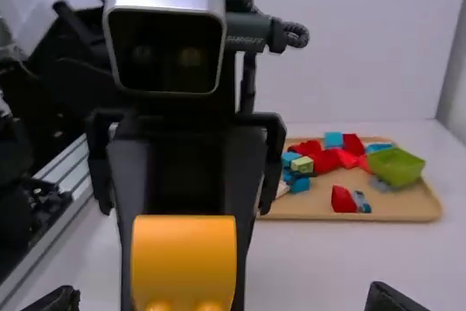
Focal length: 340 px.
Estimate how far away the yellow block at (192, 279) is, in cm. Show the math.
Physical span ~ 3.2 cm
Edge pixels: (131, 279), (235, 279)
Span in pixels = 235 - 131 = 104 px
Depth = focal length * physical span / span in pixels = 340 * 3.2 / 104 = 10.5 cm
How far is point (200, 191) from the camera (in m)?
0.18
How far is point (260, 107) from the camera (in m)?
0.82
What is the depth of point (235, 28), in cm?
13.8
